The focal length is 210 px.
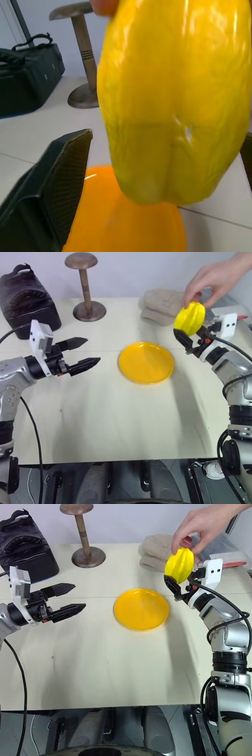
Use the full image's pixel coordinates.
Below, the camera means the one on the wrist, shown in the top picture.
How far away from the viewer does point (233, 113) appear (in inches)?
2.35

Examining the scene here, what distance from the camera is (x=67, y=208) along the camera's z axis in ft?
0.236

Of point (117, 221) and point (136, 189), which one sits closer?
point (136, 189)

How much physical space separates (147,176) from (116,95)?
30 mm

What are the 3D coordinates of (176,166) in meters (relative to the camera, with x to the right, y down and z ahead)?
(0.017, 0.013, 0.067)

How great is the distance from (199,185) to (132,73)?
0.043 m

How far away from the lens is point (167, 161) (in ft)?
0.222

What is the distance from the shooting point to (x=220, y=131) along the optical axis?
0.060 metres

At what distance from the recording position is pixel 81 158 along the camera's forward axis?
3.40 inches

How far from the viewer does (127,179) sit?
7.6cm

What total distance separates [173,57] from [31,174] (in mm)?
55

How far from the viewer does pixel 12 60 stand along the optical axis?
0.492 meters

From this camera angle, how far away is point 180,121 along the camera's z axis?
0.201 ft

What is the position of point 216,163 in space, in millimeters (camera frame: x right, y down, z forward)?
(30, 12, 66)

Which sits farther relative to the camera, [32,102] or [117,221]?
[32,102]

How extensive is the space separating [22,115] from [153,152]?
0.556 m
